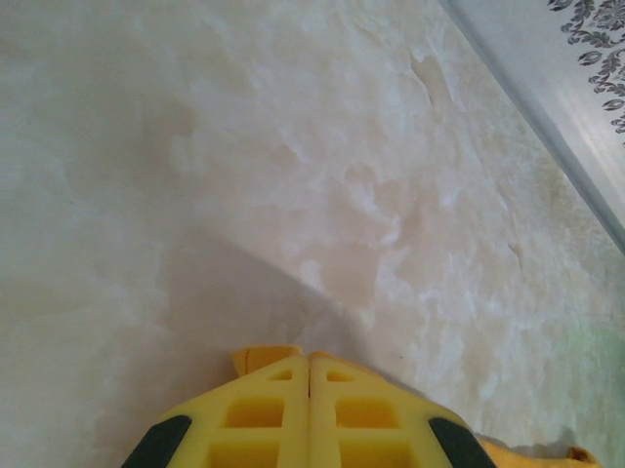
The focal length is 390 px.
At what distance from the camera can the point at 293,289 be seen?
0.176 m

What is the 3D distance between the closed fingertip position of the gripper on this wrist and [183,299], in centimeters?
7.2

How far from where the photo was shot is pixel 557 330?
33.9 centimetres

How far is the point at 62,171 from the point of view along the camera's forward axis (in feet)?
0.409

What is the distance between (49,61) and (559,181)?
15.70 inches

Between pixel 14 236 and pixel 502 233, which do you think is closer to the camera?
pixel 14 236

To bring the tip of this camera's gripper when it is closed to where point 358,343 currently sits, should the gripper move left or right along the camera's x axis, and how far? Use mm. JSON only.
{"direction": "right", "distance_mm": 26}

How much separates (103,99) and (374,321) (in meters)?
0.159

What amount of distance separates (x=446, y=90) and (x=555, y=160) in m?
0.176

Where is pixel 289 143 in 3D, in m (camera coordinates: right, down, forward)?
(-0.008, -0.043, 0.179)

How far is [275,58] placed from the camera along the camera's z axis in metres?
0.177

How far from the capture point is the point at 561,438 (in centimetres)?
33.4

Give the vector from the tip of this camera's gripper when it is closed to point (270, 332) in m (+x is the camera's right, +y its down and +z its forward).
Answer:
(-0.016, 0.008, 0.074)

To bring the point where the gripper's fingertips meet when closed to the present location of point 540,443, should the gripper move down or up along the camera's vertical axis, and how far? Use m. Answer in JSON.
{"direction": "down", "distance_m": 0.135}

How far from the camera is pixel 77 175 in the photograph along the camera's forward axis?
127mm

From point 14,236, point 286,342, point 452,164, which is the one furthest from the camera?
point 452,164

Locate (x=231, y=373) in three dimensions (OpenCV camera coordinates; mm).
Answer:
(-30, 56, 156)

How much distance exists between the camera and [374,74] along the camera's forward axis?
0.215 m

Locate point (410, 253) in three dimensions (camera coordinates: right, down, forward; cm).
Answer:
(6.1, 1.0, 22.5)

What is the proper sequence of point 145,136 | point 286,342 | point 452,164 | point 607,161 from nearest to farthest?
point 145,136, point 286,342, point 452,164, point 607,161

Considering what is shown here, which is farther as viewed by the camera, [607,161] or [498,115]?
[607,161]

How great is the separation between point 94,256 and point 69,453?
0.209ft

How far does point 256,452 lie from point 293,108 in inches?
6.06

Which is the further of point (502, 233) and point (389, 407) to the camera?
point (502, 233)

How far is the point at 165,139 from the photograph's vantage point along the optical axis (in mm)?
145

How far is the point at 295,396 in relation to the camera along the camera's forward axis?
0.237ft

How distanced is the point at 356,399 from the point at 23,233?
0.112 meters
